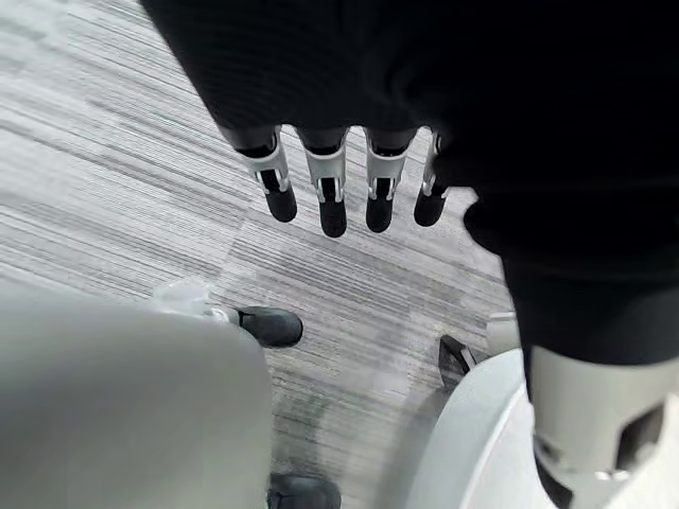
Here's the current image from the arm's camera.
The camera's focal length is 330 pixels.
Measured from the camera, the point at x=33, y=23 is 58 centimetres away.
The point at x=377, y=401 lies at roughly 60 centimetres from the camera.
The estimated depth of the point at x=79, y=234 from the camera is 55 centimetres.
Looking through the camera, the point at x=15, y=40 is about 57 centimetres away.
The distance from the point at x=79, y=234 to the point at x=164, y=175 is 17 centimetres.
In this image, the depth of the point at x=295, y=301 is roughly 60 centimetres.
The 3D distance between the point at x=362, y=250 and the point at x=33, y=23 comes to 72 centimetres.
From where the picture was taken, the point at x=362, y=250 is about 64 centimetres away.
